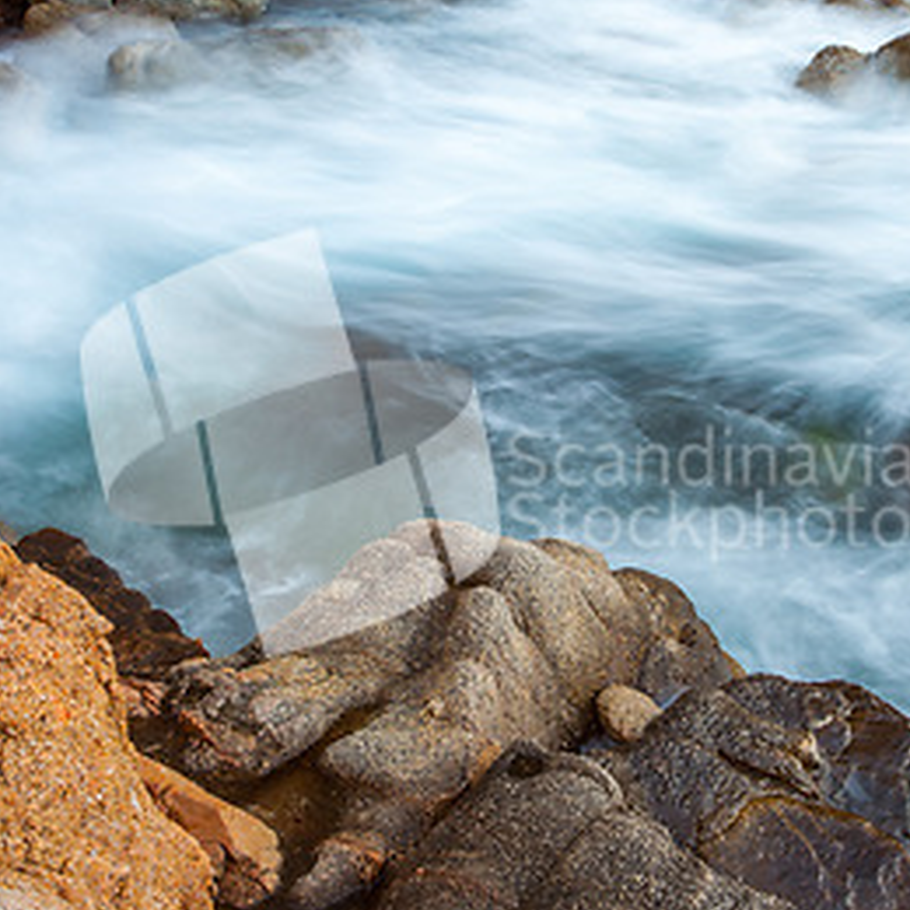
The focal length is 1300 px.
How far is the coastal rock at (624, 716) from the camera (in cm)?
436.7
